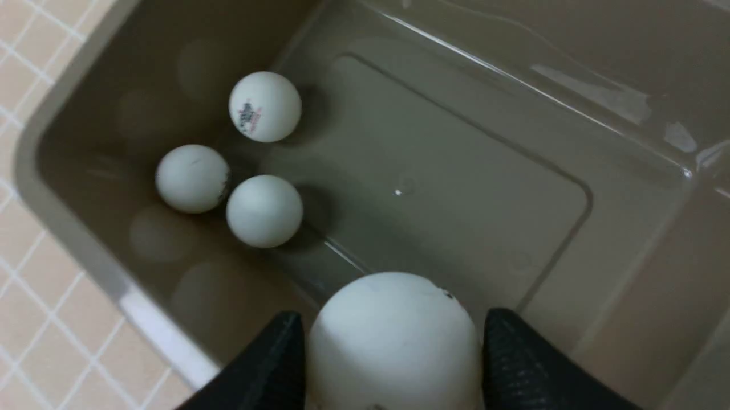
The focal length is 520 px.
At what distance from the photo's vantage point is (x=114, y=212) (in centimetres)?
24.8

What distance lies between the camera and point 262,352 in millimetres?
95

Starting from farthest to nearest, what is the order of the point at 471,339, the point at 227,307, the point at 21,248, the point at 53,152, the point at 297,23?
the point at 21,248, the point at 297,23, the point at 53,152, the point at 227,307, the point at 471,339

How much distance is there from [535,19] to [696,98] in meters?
0.087

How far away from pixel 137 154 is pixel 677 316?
271 millimetres

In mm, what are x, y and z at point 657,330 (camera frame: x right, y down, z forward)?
(111, 46, 205)

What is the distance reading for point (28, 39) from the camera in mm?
413

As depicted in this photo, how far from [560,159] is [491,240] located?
2.06 inches

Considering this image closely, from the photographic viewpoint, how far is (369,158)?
29.3 centimetres

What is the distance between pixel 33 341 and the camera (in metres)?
0.338

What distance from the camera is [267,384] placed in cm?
8.7

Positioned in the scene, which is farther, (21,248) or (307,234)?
(21,248)

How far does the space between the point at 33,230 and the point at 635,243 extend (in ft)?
1.239

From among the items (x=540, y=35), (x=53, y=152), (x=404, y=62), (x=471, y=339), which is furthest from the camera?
(x=404, y=62)

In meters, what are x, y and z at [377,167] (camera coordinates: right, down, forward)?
(0.001, -0.027, 0.291)

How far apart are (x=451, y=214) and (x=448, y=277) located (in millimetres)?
33

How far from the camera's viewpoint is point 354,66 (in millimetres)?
307

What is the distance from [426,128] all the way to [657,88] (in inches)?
4.42

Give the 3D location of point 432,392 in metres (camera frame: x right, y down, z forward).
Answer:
(0.010, 0.033, 0.095)

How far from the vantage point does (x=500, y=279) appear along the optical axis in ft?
0.841

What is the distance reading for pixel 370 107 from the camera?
0.298 m

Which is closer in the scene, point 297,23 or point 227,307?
point 227,307

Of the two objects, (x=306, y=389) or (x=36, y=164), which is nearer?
(x=306, y=389)
